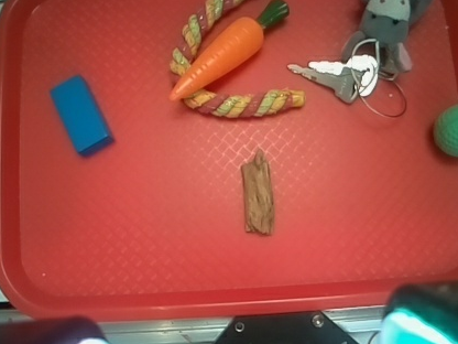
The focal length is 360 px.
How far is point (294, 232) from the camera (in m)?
0.29
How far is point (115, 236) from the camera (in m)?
0.29
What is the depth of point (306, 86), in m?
0.30
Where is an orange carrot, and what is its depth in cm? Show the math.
Pixel: (240, 40)
Opposite edges: (216, 38), (240, 64)
Apparent size = sqrt((240 - 216)^2 + (64 - 38)^2) = 35 px
Physical size: about 2.6 cm
Depth = focal length * physical size / apparent size = 360 * 2.6 / 35 = 26.7 cm
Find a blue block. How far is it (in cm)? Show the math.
Pixel: (76, 105)
Opposite edges: (64, 124), (97, 108)
Apparent size = sqrt((97 - 64)^2 + (124 - 108)^2) = 37 px
Physical size: about 2.9 cm
Depth = focal length * physical size / apparent size = 360 * 2.9 / 37 = 28.2 cm
